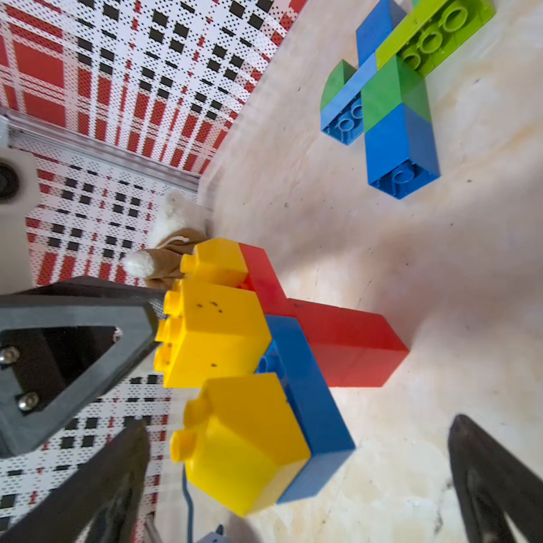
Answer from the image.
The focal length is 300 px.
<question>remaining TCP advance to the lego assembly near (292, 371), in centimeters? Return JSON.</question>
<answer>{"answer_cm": 3.0}</answer>
